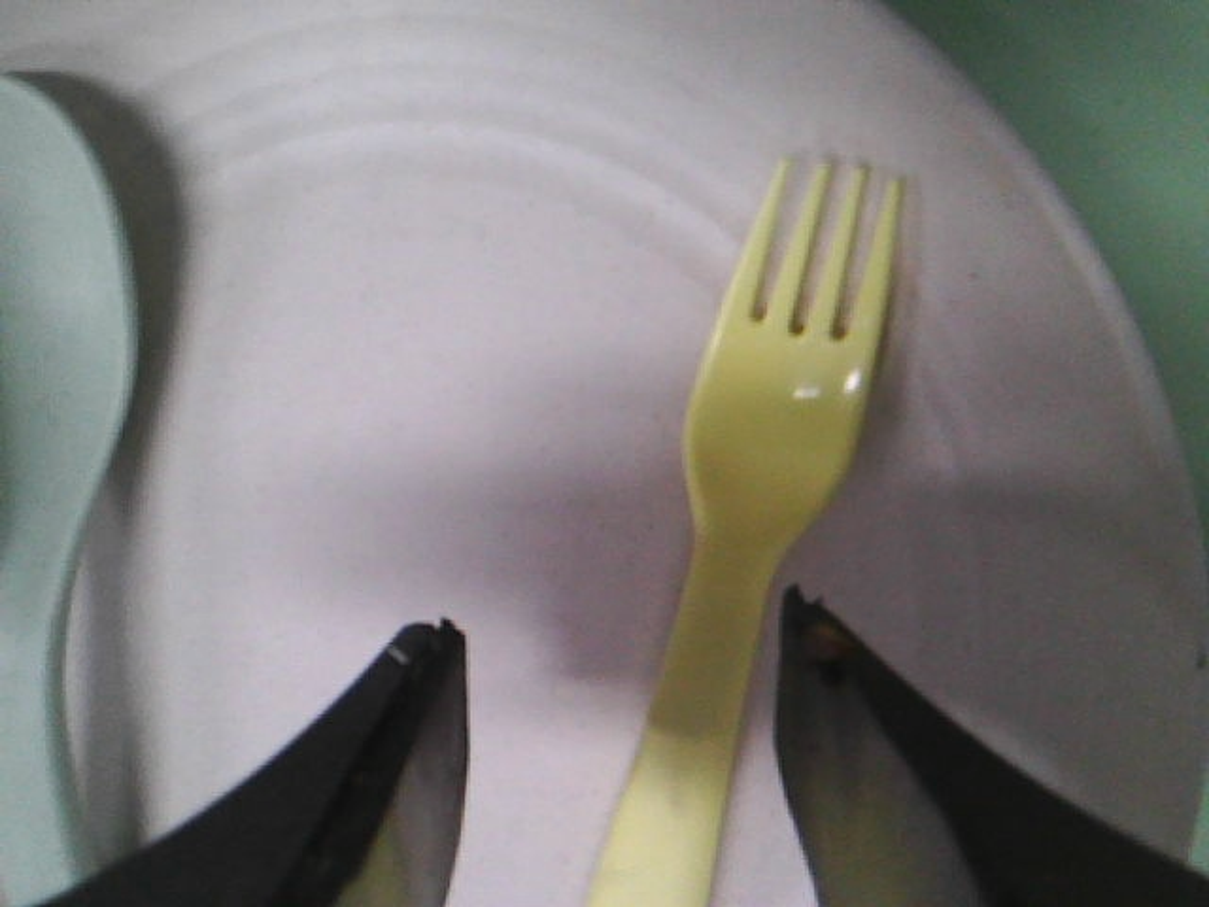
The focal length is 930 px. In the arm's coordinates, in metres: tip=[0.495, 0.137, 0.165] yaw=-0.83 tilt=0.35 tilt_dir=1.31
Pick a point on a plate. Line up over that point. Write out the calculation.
Plate: pixel (437, 418)
Spot straight below the gripper: (662, 613)
Error right in the picture ≈ -0.038 m
Error up in the picture ≈ 0.032 m
Picture right, in the arm's axes = (cos(yaw), sin(yaw)) = (cos(-0.83), sin(-0.83)) = (0.675, -0.738)
Picture up, in the arm's axes = (-sin(yaw), cos(yaw)) = (0.738, 0.675)
Move = error right * picture right + error up * picture up = -0.038 * (0.675, -0.738) + 0.032 * (0.738, 0.675) = (-0.002, 0.050) m
Goal = tip + move = (0.495, 0.137) + (-0.002, 0.050) = (0.493, 0.187) m
Length of the move = sqrt((-0.002)^2 + 0.050^2) = 0.050 m
Lined up already (within 0.02 m)? 0.050 >= 0.02, so no
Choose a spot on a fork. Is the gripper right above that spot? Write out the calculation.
Fork: pixel (766, 513)
Spot straight below the gripper: (662, 613)
Error right in the picture ≈ 0.017 m
Error up in the picture ≈ 0.017 m
Picture right, in the arm's axes = (cos(yaw), sin(yaw)) = (cos(-0.83), sin(-0.83)) = (0.675, -0.738)
Picture up, in the arm's axes = (-sin(yaw), cos(yaw)) = (0.738, 0.675)
Move = error right * picture right + error up * picture up = 0.017 * (0.675, -0.738) + 0.017 * (0.738, 0.675) = (0.024, -0.001) m
Goal = tip + move = (0.495, 0.137) + (0.024, -0.001) = (0.519, 0.136) m
Length of the move = sqrt(0.024^2 + (-0.001)^2) = 0.024 m
Lined up (within 0.02 m)? 0.024 >= 0.02, so no
